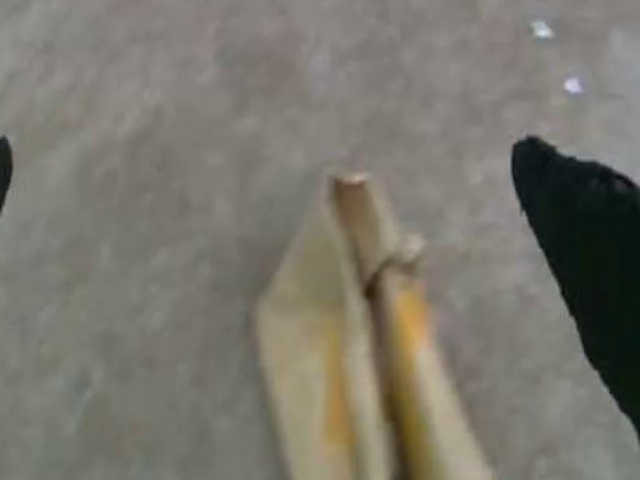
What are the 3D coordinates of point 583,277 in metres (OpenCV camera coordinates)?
(0.043, 0.004, 0.112)

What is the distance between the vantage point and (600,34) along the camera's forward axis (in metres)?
0.38

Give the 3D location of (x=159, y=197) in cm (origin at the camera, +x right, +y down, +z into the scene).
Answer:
(-7.9, -1.5, 29.4)

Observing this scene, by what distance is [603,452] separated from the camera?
30.6 centimetres

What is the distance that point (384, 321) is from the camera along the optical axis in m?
0.25

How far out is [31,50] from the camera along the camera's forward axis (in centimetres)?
30.2

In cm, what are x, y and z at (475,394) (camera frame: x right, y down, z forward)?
(6.8, 5.2, 30.1)

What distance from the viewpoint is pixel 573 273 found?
0.11 meters

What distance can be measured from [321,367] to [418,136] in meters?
0.12

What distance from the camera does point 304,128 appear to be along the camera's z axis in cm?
32.3

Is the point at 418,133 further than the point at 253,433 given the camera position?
Yes

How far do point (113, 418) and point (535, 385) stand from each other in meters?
0.19

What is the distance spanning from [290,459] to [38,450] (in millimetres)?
105

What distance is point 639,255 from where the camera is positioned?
100 millimetres

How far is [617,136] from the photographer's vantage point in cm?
36.3

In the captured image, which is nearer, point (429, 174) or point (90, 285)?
point (90, 285)

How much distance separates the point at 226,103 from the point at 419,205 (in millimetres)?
106

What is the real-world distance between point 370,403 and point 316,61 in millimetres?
154

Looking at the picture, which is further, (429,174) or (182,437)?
(429,174)

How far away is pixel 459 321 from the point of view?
310mm

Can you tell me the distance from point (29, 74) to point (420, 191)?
20.8cm
